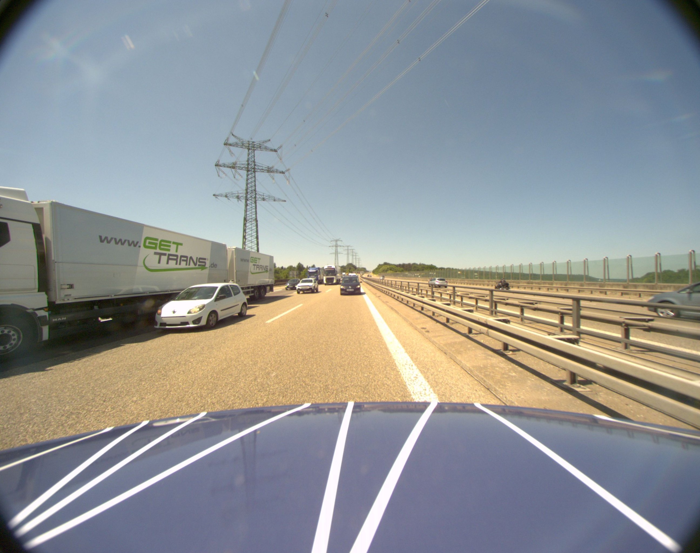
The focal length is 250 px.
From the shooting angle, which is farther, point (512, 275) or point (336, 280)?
point (336, 280)

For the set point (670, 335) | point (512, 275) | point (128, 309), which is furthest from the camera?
point (512, 275)

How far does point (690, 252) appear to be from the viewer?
17.7 m

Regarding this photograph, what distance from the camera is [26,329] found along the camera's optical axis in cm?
549

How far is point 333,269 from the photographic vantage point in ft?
158

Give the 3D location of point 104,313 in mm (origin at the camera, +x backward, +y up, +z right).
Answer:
(-7898, -1094, -7924)

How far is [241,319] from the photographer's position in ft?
33.5

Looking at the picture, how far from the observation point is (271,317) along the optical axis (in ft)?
35.5

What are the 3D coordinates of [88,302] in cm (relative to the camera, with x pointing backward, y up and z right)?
(-668, -62, -714)

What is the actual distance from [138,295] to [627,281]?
3428cm

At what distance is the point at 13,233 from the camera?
5.33 metres

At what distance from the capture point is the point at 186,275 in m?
10.6

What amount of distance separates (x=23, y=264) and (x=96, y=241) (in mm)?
1597

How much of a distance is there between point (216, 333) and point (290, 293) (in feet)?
63.4

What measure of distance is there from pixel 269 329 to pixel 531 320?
9477 mm

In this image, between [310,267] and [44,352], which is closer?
[44,352]

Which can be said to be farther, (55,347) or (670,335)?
(55,347)

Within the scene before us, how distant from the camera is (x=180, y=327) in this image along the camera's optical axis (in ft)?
24.1

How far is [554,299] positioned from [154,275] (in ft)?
80.3

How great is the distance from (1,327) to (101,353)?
1.66m

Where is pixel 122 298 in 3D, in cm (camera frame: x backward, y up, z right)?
(-768, -59, -715)

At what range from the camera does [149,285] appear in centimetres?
871

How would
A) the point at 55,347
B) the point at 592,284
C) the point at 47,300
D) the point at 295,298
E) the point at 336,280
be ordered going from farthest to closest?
the point at 336,280, the point at 592,284, the point at 295,298, the point at 55,347, the point at 47,300
